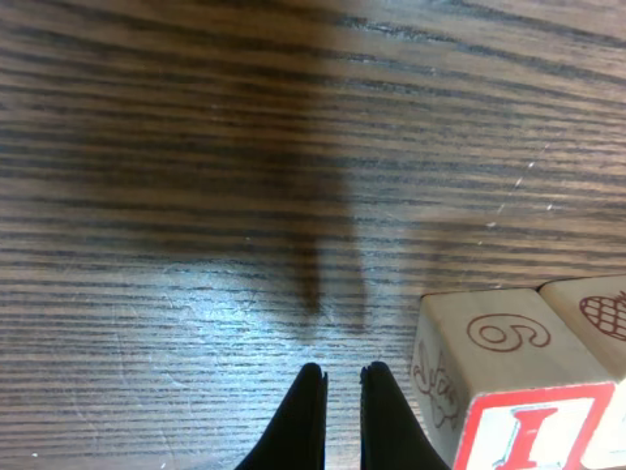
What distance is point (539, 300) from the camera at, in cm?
It's 9.8 cm away.
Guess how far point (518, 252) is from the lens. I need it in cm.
I'd estimate 9.7 cm.
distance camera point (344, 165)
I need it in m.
I'd say 0.084 m.
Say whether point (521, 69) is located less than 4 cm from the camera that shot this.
no
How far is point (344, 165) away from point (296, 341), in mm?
Straight line: 46 mm.
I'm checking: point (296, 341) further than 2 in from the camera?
yes
